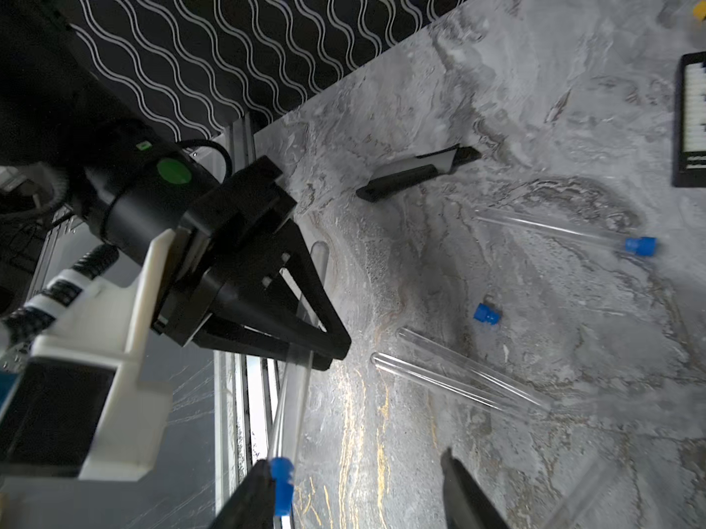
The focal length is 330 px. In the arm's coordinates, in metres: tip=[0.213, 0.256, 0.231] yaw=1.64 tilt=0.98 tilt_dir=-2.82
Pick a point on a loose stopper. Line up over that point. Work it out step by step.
Loose stopper: pixel (486, 313)
Spot straight below the gripper: (451, 477)
Error right in the picture ~ 0.047 m
Error up in the picture ~ 0.127 m
Picture right, in the arm's axes = (cos(yaw), sin(yaw)) = (cos(1.64), sin(1.64)) = (-0.069, 0.998)
Picture up, in the arm's axes = (-sin(yaw), cos(yaw)) = (-0.998, -0.069)
Move = error right * picture right + error up * picture up = 0.047 * (-0.069, 0.998) + 0.127 * (-0.998, -0.069) = (-0.130, 0.038) m
Target = tip + move = (0.213, 0.256) + (-0.130, 0.038) = (0.083, 0.294) m
Length of the move = sqrt((-0.130)**2 + 0.038**2) = 0.135 m
Lined up before the move (within 0.02 m)? 0.135 >= 0.02, so no
